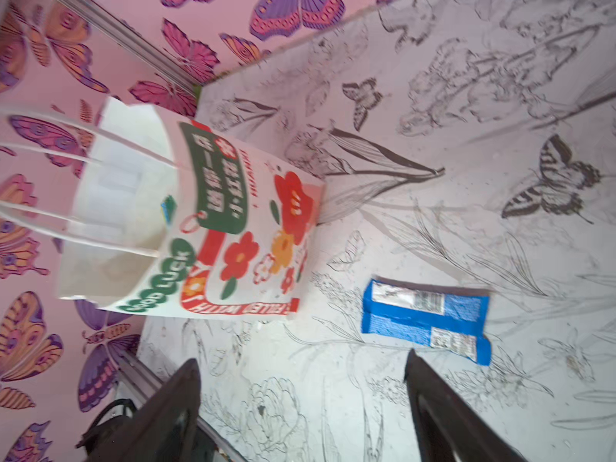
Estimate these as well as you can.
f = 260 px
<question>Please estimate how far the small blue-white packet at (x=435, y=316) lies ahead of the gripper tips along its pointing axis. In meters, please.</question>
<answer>About 0.15 meters.</answer>
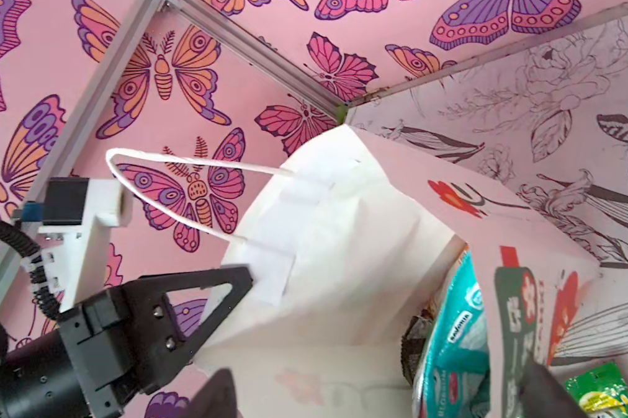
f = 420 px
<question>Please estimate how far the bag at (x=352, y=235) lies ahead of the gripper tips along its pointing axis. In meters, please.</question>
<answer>About 0.23 meters.</answer>
